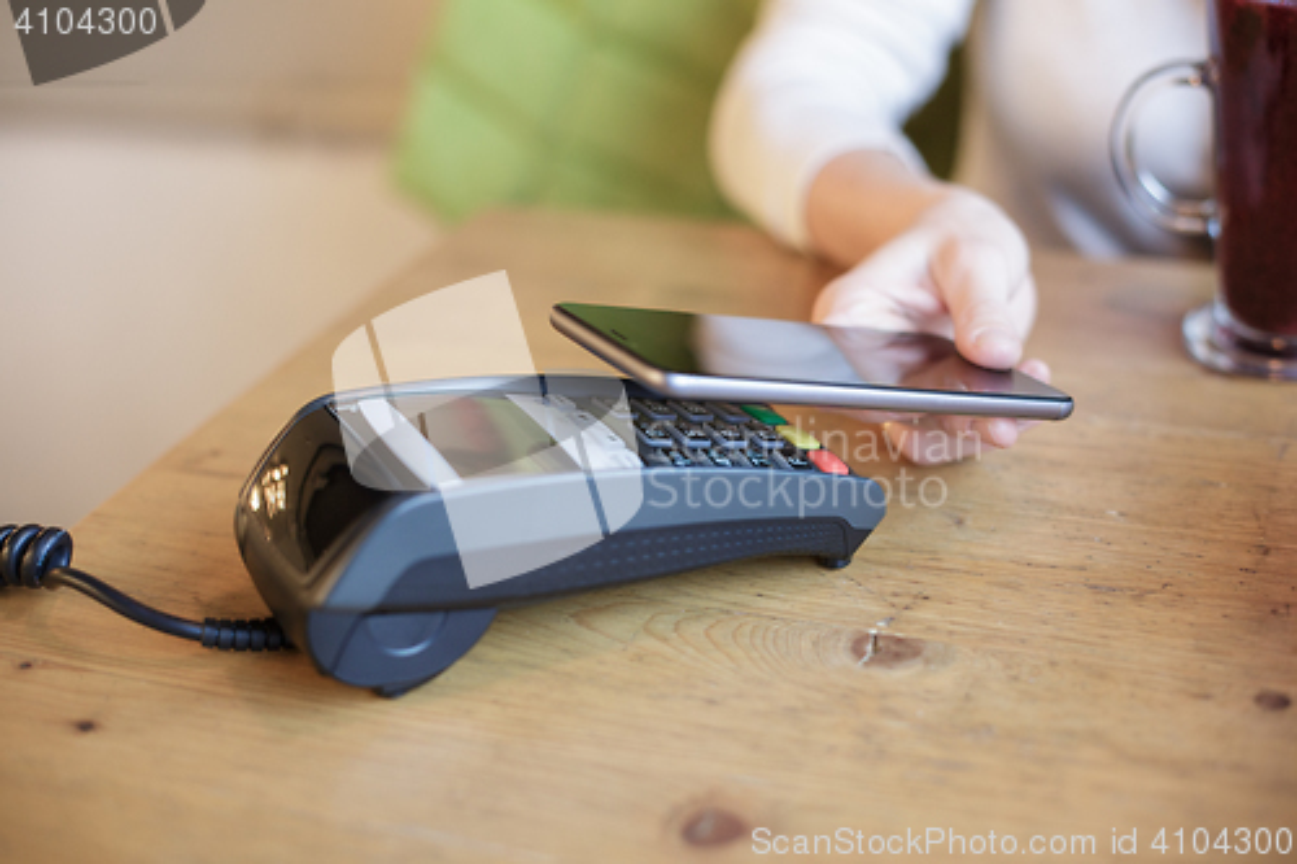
Query: Does the glass handle fall at a range of less than 70 centimetres from the camera?
Result: Yes
Query: Does the payment terminal fall at a range of less than 14 centimetres from the camera?
Result: No
Query: Does the smartphone fall at a range of less than 20 centimetres from the camera?
Result: No
Query: Does the point at (1267, 553) fall at a range of less than 20 centimetres from the camera?
Result: No
Query: Does the point at (206, 696) fall at a range of less than 16 centimetres from the camera?
Result: No
Query: Does the point at (281, 559) fall at a range of less than 20 centimetres from the camera?
Result: No
Query: i need the depth for the point at (1033, 476)
Result: Roughly 44 centimetres
